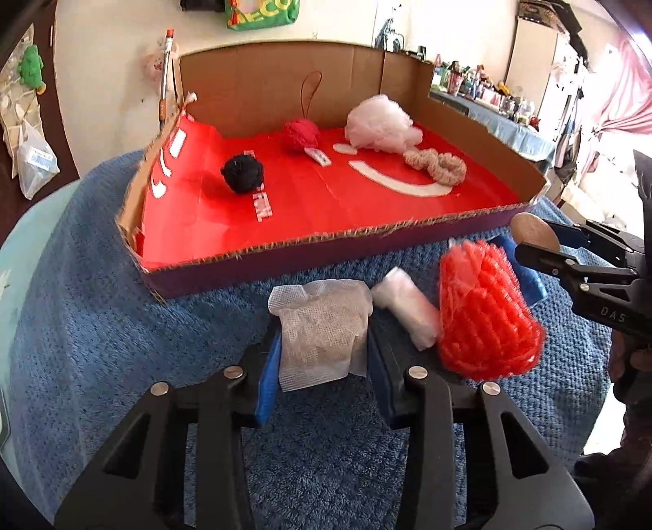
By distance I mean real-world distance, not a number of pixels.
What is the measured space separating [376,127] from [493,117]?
3.330ft

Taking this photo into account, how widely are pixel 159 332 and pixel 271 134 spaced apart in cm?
29.3

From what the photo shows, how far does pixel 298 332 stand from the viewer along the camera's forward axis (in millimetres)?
106

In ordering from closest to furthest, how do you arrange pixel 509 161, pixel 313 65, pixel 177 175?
pixel 177 175 → pixel 509 161 → pixel 313 65

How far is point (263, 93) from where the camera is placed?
0.895 feet

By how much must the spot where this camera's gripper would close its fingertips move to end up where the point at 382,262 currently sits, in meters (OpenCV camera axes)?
(0.042, -0.033, 0.043)

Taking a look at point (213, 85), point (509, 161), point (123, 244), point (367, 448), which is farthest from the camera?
point (213, 85)

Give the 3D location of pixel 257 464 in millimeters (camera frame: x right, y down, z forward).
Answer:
(-30, 94, 84)

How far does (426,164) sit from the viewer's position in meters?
0.264

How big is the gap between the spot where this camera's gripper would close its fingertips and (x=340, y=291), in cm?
2.1

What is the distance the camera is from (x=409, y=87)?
31.8 centimetres

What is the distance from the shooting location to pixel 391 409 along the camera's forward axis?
6.5 centimetres

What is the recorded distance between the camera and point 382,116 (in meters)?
0.260

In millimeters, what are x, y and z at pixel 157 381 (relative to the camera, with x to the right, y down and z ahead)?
(-89, 65, 102)

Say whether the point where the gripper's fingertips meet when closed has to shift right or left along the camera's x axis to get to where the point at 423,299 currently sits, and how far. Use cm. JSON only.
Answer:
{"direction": "right", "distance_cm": 5.7}

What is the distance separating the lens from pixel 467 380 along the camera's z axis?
11.5 centimetres

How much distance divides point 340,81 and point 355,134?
0.322ft

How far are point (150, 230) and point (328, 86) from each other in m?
0.301

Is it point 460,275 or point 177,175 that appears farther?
point 177,175

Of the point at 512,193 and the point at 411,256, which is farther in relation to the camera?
the point at 512,193

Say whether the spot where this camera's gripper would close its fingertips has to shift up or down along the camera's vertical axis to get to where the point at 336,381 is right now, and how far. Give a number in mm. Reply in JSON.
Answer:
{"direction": "down", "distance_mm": 27}

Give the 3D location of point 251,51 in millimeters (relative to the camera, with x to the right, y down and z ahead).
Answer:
(-89, -259, 222)

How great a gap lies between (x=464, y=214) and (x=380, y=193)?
92mm

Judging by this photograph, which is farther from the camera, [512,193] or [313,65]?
[313,65]

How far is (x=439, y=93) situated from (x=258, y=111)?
102.0 cm

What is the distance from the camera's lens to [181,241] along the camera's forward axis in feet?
0.478

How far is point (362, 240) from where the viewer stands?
0.141 m
